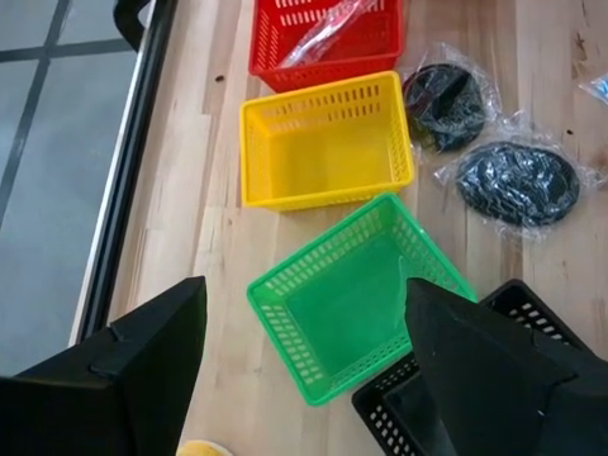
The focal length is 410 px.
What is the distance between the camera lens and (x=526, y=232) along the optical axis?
37.0cm

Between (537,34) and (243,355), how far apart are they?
0.42m

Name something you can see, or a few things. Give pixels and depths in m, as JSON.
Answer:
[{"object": "green basket", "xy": [350, 304], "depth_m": 0.383}]

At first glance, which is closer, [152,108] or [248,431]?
[248,431]

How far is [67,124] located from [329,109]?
5.421 ft

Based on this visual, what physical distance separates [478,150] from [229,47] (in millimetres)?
314

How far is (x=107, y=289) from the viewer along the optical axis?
1.429ft

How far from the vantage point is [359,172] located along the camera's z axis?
1.370 ft

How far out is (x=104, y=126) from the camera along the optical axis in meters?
1.61

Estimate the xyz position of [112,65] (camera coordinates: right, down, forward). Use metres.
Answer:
(-0.826, -0.700, 1.700)

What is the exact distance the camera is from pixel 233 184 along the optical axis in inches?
17.61

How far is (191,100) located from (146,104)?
0.06 metres

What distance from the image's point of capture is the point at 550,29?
0.42 meters

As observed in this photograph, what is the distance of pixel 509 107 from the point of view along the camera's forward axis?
1.336ft

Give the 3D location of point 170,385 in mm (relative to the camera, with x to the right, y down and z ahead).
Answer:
(-26, 31, 79)

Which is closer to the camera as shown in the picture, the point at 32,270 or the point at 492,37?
the point at 492,37

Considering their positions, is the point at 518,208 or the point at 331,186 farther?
the point at 331,186

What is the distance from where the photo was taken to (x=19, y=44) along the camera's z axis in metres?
1.91
